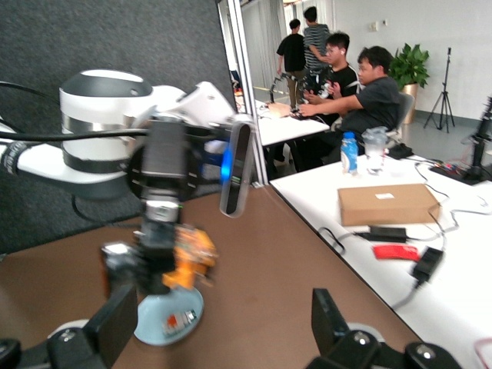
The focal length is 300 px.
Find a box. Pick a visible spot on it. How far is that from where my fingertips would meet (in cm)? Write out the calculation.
Where the fingertips would meet: pixel (228, 294), depth ~ 16.4 cm
Box: pixel (400, 204), depth ~ 95.9 cm
Forward = object depth - fingertip depth = 95.9 - 16.4 = 79.5 cm
Right of the fingertips ~ 50.6 cm
Down from the fingertips ~ -0.1 cm
Total distance = sqrt(forward**2 + right**2 + down**2) = sqrt(79.5**2 + 50.6**2 + (-0.1)**2) = 94.2 cm
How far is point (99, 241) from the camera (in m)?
1.176
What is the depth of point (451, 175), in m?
1.173
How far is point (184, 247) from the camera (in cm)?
31.0
